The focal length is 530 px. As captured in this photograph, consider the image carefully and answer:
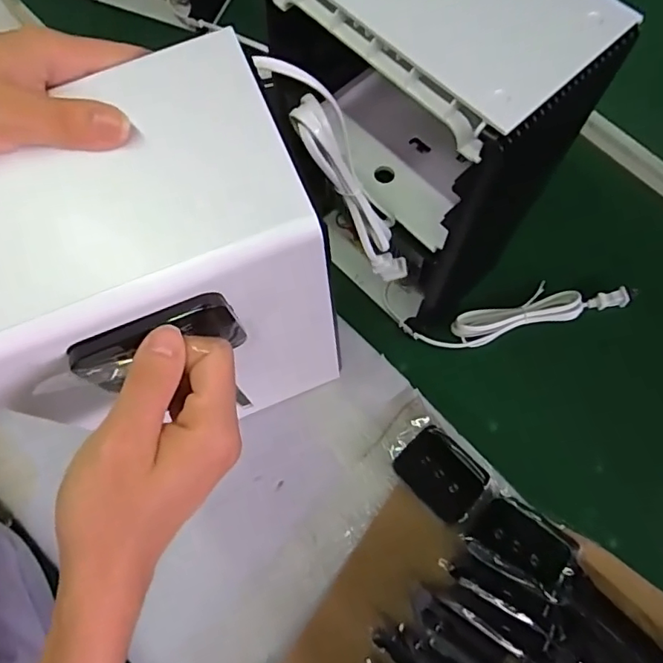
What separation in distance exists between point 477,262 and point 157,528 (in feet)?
1.407

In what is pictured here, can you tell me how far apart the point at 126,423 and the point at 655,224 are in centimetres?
69.2

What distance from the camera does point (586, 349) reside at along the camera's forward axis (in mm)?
706

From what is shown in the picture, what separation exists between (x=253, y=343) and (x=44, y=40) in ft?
1.089

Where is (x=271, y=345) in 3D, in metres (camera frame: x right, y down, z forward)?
(-0.063, 0.015, 0.560)

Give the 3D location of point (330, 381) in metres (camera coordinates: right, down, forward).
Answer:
(-0.001, 0.055, 0.579)

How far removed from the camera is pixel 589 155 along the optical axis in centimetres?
67.3

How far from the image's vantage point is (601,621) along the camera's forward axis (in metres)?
0.443

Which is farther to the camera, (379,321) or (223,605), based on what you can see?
(379,321)

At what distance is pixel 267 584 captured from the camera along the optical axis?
0.530 m

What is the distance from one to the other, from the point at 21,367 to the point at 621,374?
0.676 meters

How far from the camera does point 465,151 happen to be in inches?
12.41

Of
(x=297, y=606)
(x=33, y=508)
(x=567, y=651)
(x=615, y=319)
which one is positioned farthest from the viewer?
(x=615, y=319)

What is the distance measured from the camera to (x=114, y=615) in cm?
23.9

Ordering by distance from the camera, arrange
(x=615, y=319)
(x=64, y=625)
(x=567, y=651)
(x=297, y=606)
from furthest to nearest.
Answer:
(x=615, y=319) > (x=297, y=606) > (x=567, y=651) > (x=64, y=625)

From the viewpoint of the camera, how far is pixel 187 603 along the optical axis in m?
0.525

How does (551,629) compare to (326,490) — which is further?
(326,490)

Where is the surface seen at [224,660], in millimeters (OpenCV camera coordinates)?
(-102, 313, 505)

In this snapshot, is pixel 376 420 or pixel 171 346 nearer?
pixel 171 346

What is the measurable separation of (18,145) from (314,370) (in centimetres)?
36.3

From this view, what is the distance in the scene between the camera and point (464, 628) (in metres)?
0.450

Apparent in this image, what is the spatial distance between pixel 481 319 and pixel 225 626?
1.372 feet

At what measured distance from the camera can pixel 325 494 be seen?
55.3cm
